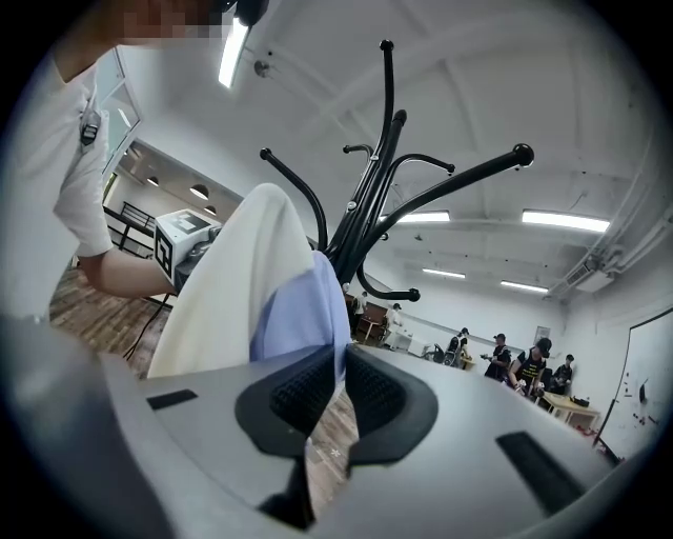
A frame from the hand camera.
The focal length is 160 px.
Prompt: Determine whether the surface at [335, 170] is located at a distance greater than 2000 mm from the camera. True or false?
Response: true

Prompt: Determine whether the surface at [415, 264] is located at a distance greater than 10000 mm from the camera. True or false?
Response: false

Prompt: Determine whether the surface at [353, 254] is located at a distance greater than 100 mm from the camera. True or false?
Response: true

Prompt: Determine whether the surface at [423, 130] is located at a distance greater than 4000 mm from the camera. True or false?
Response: false

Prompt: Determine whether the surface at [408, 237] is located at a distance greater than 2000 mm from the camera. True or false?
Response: true

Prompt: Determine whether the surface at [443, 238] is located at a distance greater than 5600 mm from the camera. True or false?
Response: false

